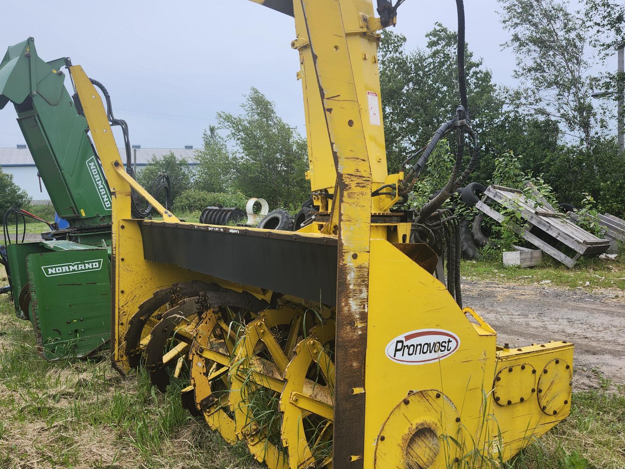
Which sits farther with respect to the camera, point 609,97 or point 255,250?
point 609,97

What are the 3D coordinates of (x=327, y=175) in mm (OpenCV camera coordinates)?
(107, -425, 3639)

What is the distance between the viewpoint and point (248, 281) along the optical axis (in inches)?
98.7

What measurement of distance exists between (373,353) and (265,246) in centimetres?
83

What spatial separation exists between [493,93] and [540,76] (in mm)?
2621

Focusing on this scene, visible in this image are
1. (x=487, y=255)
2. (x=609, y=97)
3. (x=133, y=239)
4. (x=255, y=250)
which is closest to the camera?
(x=255, y=250)

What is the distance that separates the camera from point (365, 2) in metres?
3.61

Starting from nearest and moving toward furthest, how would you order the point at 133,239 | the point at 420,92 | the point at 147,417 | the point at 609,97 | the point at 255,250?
the point at 255,250 → the point at 147,417 → the point at 133,239 → the point at 609,97 → the point at 420,92

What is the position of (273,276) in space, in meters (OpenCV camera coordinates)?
(-0.18, 0.19, 2.29)

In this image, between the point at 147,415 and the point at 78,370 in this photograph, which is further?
the point at 78,370

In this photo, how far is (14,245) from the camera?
535 centimetres

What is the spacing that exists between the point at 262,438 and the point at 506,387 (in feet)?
3.69

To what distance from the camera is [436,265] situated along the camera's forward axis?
2341 mm

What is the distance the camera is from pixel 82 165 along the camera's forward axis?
238 inches

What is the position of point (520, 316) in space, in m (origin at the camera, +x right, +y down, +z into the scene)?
(2.33, 0.92, 5.63)

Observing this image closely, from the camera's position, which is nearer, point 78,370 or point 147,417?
point 147,417

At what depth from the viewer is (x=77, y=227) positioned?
246 inches

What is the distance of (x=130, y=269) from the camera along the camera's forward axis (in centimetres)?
359

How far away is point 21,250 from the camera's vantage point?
17.5 feet

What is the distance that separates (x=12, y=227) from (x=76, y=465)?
27223 mm

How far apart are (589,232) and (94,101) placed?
28.6 feet

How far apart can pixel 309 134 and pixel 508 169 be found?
767 centimetres

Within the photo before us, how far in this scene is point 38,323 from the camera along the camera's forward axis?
4.04 metres
